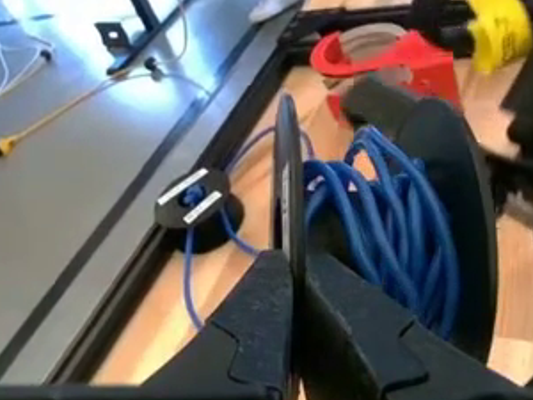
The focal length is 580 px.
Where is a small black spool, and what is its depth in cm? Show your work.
Pixel: (183, 214)
Opposite edges: (181, 179), (217, 246)
Apparent size = √((217 - 181)² + (246 - 179)²) = 76 px
Physical size ≈ 6.6 cm
Distance = focal length · physical size / apparent size = 580 · 6.6 / 76 = 50.4 cm
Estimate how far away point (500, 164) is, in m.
0.197
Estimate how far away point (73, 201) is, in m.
2.295
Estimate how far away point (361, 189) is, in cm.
13.5
